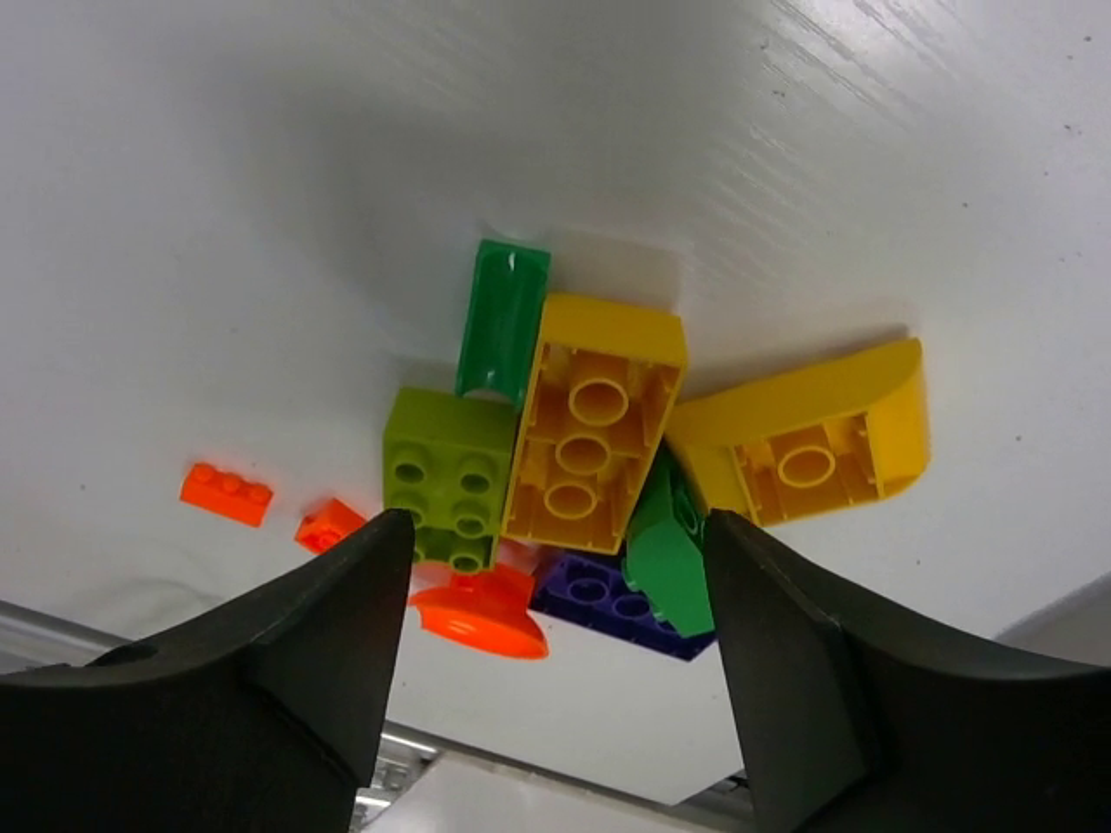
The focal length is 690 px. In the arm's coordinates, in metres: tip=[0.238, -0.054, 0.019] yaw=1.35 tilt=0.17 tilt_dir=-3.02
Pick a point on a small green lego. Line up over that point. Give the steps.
Small green lego: pixel (511, 273)
Spot straight below the gripper: (560, 468)
Gap right in the picture: about -0.012 m
Gap up in the picture: about 0.042 m
Picture right, in the arm's axes = (cos(yaw), sin(yaw)) = (cos(1.35), sin(1.35)) = (0.219, 0.976)
Picture up, in the arm's axes = (-sin(yaw), cos(yaw)) = (-0.976, 0.219)
Move = gap right * picture right + gap up * picture up = -0.012 * (0.219, 0.976) + 0.042 * (-0.976, 0.219) = (-0.044, -0.003) m
Goal = tip + move = (0.238, -0.054) + (-0.044, -0.003) = (0.194, -0.057) m
Distance to move = sqrt((-0.044)^2 + (-0.003)^2) = 0.044 m
Lined up already (within 0.02 m)? 0.044 >= 0.02, so no
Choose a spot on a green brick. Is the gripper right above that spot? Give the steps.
Green brick: pixel (445, 443)
Spot straight below the gripper: (560, 468)
Gap right in the picture: about -0.028 m
Gap up in the picture: about 0.003 m
Picture right, in the arm's axes = (cos(yaw), sin(yaw)) = (cos(1.35), sin(1.35)) = (0.219, 0.976)
Picture up, in the arm's axes = (-sin(yaw), cos(yaw)) = (-0.976, 0.219)
Move = gap right * picture right + gap up * picture up = -0.028 * (0.219, 0.976) + 0.003 * (-0.976, 0.219) = (-0.009, -0.027) m
Goal = tip + move = (0.238, -0.054) + (-0.009, -0.027) = (0.229, -0.081) m
Distance to move = sqrt((-0.009)^2 + (-0.027)^2) = 0.028 m
Lined up (within 0.02 m)? 0.028 >= 0.02, so no
